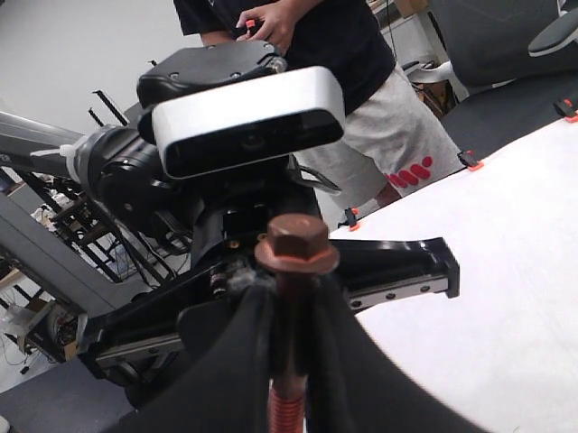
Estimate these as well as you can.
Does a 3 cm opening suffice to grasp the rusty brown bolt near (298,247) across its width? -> Yes.
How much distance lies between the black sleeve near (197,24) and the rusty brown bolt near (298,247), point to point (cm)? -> Roughly 90.6 cm in a straight line.
